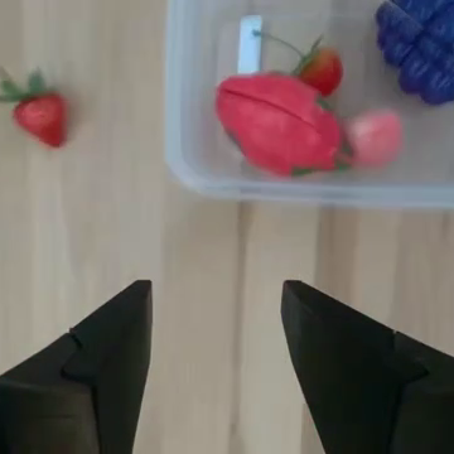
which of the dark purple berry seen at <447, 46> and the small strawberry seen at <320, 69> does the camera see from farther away small strawberry
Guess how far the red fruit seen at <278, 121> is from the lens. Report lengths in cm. 20
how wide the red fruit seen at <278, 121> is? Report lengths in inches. 2
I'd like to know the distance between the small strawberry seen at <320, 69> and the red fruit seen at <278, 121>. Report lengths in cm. 4
